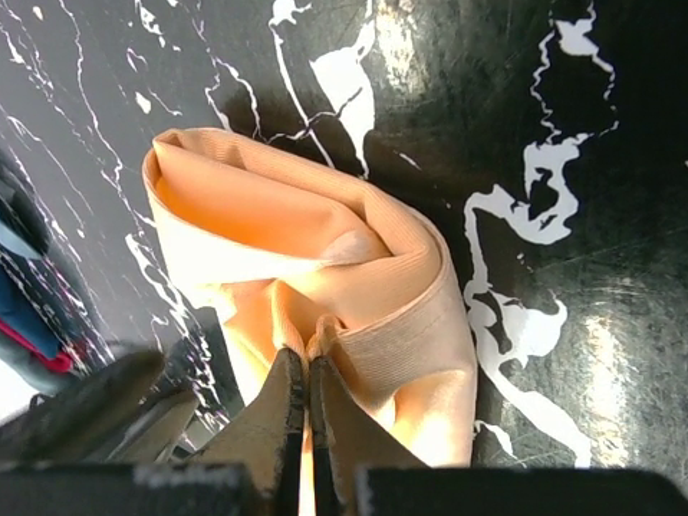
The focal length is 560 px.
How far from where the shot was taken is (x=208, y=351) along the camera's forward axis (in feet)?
0.840

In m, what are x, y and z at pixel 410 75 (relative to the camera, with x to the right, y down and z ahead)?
(0.012, -0.032, 0.103)

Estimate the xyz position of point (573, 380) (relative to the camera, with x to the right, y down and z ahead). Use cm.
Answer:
(4.9, 2.6, 12.1)

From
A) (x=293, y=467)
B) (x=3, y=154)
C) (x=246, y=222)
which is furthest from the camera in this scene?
(x=3, y=154)

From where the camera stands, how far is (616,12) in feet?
0.254

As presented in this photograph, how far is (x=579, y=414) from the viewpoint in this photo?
0.126 metres

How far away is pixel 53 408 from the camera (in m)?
0.124

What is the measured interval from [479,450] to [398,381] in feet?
0.165

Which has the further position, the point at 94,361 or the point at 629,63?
the point at 94,361

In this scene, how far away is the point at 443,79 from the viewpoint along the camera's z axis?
0.099 meters

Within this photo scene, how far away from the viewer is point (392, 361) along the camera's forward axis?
12.4 cm

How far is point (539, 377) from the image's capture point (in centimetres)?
12.7

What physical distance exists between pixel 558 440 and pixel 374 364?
5.1 cm

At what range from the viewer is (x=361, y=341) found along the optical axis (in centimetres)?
12.1

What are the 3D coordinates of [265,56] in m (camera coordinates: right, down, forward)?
(-0.017, -0.043, 0.123)

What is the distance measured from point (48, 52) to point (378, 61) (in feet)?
0.448

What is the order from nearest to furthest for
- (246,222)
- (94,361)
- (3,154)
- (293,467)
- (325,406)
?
1. (293,467)
2. (325,406)
3. (246,222)
4. (3,154)
5. (94,361)

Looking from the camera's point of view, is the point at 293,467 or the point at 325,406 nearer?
the point at 293,467

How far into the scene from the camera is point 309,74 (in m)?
0.118

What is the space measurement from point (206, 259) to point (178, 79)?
0.161ft

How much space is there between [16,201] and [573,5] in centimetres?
32.7

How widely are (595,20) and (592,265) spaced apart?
41 millimetres

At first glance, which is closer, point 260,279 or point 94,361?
point 260,279
